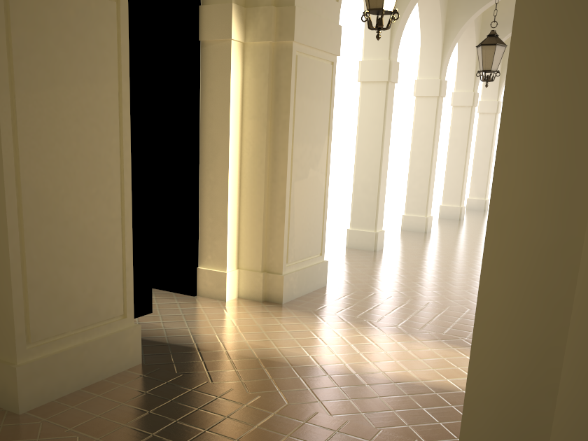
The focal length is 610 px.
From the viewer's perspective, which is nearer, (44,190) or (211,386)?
(44,190)

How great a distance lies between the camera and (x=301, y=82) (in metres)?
8.78

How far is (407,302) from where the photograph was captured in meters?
9.32

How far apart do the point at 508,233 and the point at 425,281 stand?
8048 mm

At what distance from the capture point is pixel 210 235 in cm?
891

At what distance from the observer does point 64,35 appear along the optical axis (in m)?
5.15

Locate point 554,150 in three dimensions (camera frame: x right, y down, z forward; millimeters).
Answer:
(1180, -309, 2886)

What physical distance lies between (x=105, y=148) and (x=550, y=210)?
4023mm

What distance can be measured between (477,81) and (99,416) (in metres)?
17.7

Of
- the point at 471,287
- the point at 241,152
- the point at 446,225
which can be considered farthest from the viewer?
the point at 446,225

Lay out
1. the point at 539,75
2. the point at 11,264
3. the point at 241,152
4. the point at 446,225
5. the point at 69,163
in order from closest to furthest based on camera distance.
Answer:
the point at 539,75, the point at 11,264, the point at 69,163, the point at 241,152, the point at 446,225

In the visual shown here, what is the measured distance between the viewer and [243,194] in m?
8.93

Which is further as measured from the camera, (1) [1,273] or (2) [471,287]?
(2) [471,287]

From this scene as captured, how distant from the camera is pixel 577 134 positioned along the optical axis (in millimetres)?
2836

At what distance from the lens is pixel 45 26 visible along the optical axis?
196 inches

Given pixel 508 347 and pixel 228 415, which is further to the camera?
pixel 228 415

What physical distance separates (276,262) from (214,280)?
94 centimetres

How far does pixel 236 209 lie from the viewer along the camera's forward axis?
29.2 ft

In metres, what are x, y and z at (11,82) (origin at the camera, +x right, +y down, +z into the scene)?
(-2.15, -1.04, 4.78)

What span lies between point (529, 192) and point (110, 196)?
3.96 metres

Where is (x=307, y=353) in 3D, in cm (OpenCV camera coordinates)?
(16, 149, 679)

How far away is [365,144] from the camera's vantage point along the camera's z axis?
13.6 m

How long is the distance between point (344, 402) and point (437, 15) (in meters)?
12.9
